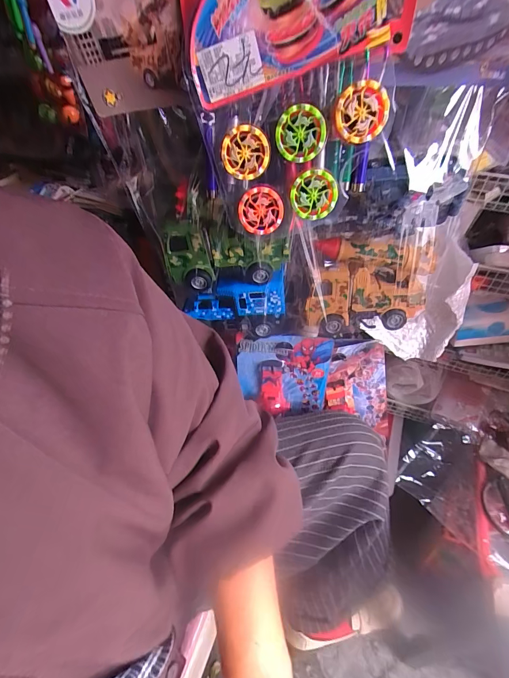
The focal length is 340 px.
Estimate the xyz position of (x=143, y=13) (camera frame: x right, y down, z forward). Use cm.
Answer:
(-8.4, -24.7, 25.8)

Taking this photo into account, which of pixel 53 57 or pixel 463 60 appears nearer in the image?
pixel 463 60

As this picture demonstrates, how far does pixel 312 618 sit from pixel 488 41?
746 mm

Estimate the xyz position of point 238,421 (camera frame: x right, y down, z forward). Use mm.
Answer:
(-14, 70, 289)

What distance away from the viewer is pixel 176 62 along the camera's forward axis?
281 mm

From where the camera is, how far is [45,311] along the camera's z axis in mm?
150

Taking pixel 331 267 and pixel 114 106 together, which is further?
pixel 331 267

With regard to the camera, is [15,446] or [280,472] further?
[280,472]

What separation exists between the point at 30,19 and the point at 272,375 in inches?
54.48

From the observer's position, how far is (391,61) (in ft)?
0.91

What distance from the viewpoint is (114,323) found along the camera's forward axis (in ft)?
0.55

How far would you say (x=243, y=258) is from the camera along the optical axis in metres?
0.40

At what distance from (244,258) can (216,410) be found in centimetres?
19.4

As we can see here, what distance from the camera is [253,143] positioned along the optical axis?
0.29 meters

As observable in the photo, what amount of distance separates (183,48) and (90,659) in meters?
0.39

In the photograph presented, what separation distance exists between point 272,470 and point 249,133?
0.930ft

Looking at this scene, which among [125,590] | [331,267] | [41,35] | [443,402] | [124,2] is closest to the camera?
[125,590]

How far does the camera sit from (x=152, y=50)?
0.28 metres

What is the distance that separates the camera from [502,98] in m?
0.30

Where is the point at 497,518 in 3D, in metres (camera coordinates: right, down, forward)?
(0.363, 0.268, 0.506)

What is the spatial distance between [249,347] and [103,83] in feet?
1.08

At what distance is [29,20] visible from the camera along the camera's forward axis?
105.8cm

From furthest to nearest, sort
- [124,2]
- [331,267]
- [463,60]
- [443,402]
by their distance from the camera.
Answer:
[443,402]
[331,267]
[463,60]
[124,2]
